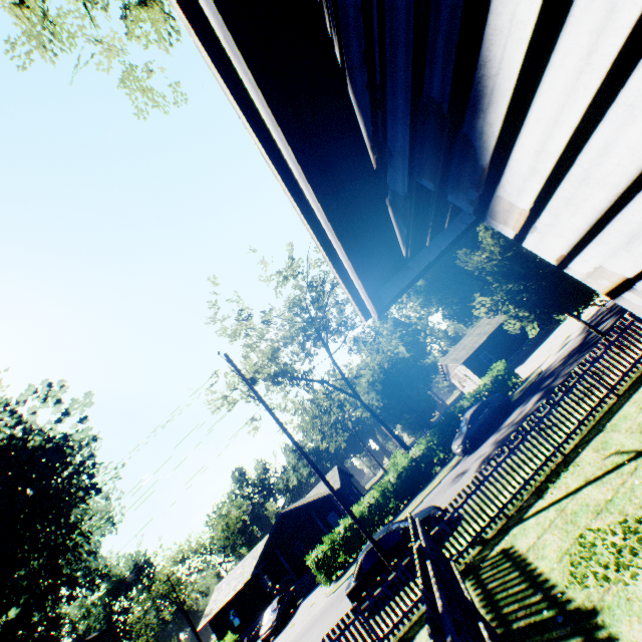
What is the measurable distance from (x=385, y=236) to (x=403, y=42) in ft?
4.36

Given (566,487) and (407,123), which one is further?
(566,487)

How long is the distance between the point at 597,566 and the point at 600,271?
6824 millimetres

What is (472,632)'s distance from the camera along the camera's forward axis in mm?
5074

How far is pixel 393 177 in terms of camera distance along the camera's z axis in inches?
82.0

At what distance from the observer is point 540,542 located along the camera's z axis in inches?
284

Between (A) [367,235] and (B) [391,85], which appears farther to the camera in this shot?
(A) [367,235]

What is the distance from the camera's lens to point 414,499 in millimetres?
22516

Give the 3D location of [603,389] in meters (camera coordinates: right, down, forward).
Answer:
(8.82, 2.15, 10.02)

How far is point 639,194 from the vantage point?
1083 millimetres

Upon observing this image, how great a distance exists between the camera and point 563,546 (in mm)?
6484

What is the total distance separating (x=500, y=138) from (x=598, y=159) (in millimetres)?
366

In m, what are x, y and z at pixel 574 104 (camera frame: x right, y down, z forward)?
(0.82, -0.70, 1.04)

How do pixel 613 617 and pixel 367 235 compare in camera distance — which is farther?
pixel 613 617

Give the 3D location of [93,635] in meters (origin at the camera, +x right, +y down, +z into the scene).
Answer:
(-2.78, 3.85, 3.93)

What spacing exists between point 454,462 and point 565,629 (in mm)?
17567

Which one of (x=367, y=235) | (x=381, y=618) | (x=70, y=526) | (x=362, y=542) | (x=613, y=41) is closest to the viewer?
(x=613, y=41)

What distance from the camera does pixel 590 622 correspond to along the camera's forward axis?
471 cm

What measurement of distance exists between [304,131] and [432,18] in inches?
31.4

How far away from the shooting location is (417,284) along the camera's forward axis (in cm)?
6350

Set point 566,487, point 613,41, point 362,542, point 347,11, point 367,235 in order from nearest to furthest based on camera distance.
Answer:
point 613,41, point 347,11, point 367,235, point 566,487, point 362,542

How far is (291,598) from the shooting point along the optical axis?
92.1 feet

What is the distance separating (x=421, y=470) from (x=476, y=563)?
17076 millimetres
